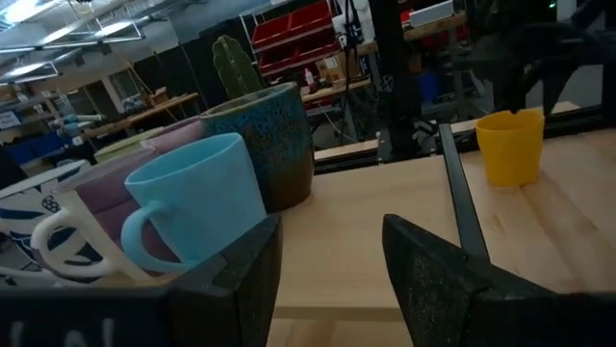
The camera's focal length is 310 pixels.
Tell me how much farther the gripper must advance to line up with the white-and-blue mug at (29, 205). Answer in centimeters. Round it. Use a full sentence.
Looking down the gripper's axis, the fingertips are behind the white-and-blue mug at (29, 205) by 13 cm.
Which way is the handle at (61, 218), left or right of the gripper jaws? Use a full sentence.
The handle at (61, 218) lies to the gripper's left.
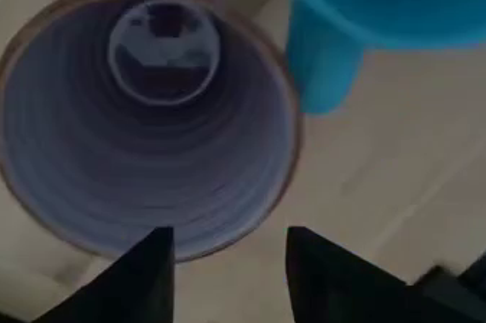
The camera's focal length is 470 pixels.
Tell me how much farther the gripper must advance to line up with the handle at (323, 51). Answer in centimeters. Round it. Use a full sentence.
Looking down the gripper's axis, the fingertips are behind the handle at (323, 51) by 3 cm.
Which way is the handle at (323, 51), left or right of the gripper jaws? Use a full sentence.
The handle at (323, 51) lies to the gripper's right.
